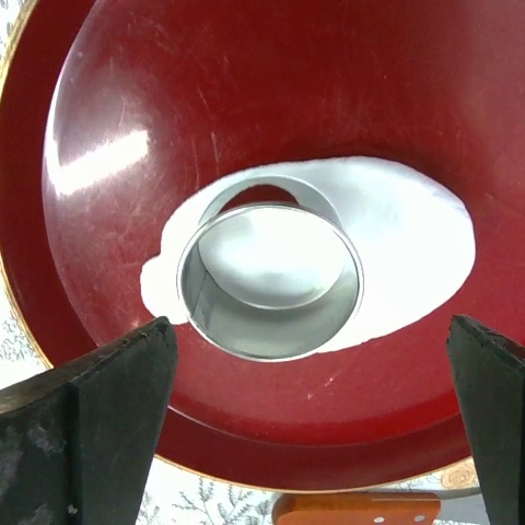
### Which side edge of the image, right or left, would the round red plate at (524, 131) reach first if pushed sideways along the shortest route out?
right

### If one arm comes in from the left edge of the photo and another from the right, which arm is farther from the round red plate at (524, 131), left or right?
left

